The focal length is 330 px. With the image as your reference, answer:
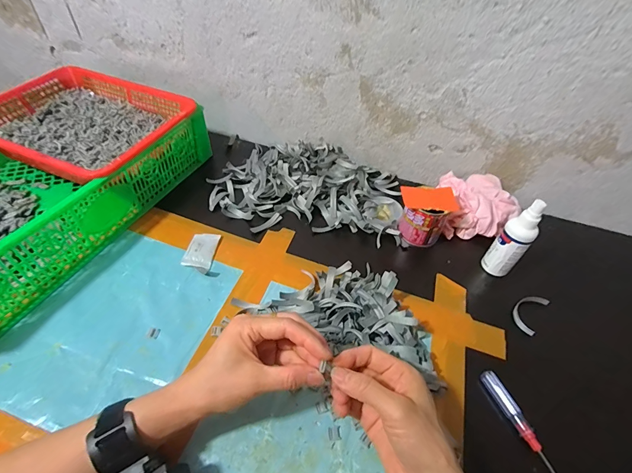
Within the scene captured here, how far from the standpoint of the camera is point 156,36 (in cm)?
61.4

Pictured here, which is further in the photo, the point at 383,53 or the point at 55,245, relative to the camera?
the point at 383,53

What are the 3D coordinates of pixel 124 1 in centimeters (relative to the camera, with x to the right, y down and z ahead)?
(-34.2, -41.9, 59.1)

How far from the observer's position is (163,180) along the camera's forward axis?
56.3 cm

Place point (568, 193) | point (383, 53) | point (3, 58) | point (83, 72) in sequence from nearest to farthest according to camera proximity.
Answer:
1. point (383, 53)
2. point (568, 193)
3. point (83, 72)
4. point (3, 58)

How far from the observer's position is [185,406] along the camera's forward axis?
0.898 ft

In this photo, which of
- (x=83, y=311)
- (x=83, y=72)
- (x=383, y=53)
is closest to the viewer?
(x=83, y=311)

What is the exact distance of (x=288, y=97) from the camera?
2.007 ft

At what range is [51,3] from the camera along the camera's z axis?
0.638 metres

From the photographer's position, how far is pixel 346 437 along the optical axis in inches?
13.30

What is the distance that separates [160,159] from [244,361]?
0.398 m

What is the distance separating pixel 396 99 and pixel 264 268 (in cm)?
35.2

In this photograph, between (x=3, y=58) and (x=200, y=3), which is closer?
(x=200, y=3)

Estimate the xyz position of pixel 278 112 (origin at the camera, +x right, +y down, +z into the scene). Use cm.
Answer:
(-7.2, -24.0, 63.9)

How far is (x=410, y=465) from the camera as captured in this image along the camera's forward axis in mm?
255

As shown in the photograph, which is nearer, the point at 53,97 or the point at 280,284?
the point at 280,284

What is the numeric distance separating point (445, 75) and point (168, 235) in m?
0.487

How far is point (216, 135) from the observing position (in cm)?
69.8

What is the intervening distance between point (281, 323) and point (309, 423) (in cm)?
13.3

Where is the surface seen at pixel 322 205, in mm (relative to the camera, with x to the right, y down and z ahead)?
(11, -52, 555)

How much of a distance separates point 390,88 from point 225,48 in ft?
0.986

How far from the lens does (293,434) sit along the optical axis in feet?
1.104

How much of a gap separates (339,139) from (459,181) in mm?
232
